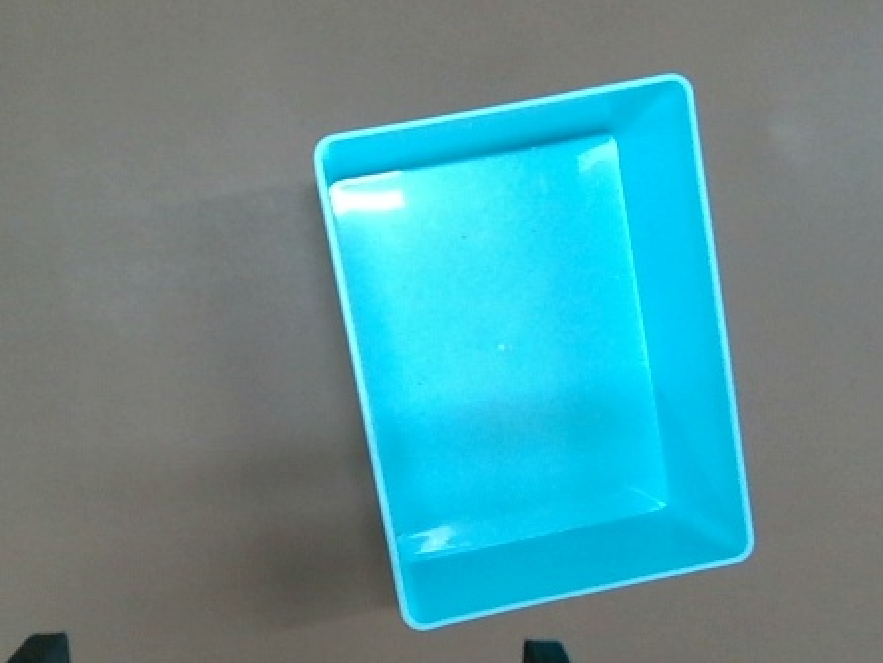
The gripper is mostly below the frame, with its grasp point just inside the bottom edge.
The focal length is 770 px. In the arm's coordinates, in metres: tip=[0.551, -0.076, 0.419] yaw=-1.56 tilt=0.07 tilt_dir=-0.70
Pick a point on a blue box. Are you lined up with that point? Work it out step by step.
Blue box: pixel (568, 572)
Spot straight below the gripper: (308, 425)
Error right in the image ≈ 0.178 m
Error up in the image ≈ -0.098 m
Image right, in the arm's axes = (cos(yaw), sin(yaw)) = (cos(-1.56), sin(-1.56)) = (0.011, -1.000)
Image up, in the arm's axes = (-sin(yaw), cos(yaw)) = (1.000, 0.011)
Move = error right × image right + error up × image up = 0.178 × (0.011, -1.000) + (-0.098) × (1.000, 0.011) = (-0.096, -0.179) m
Target = tip + move = (0.551, -0.076) + (-0.096, -0.179) = (0.455, -0.255) m
Distance to move = √((-0.096)² + (-0.179)²) = 0.203 m
Lined up (within 0.02 m)? 0.203 ≥ 0.02, so no
